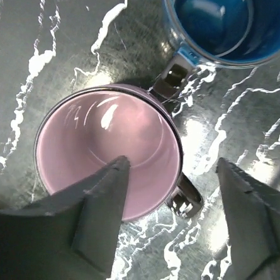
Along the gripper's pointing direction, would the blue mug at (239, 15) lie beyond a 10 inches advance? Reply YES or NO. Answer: NO
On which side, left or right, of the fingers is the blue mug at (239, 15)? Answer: right
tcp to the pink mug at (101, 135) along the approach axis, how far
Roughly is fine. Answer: 6 centimetres
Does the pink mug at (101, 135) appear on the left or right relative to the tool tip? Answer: left
